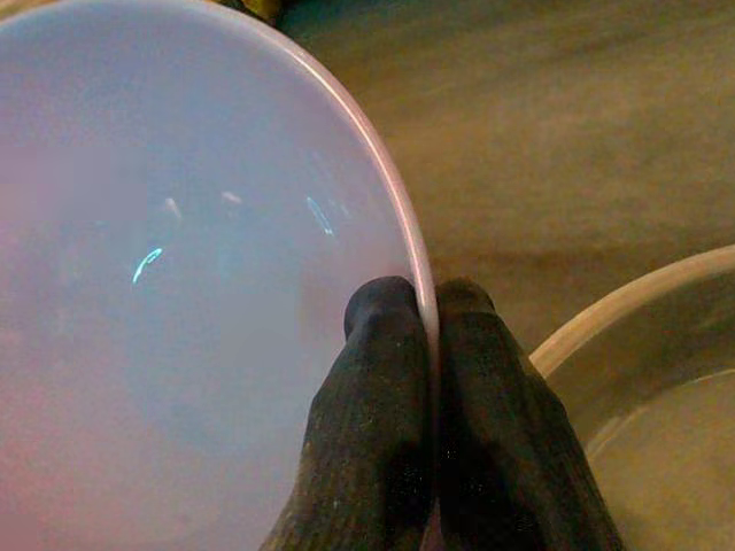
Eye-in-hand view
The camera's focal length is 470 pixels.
the point at column 159, row 103 depth estimate: 0.117 m.
farther from lens, the point at column 349, row 249 or the point at column 48, row 232: The point at column 48, row 232.
the point at column 116, row 180 distance from lens: 0.129 m.
depth of the point at column 226, row 284: 0.126 m.
camera range to the point at column 32, row 334: 0.136 m.
viewer distance to the point at column 178, row 282: 0.130 m.
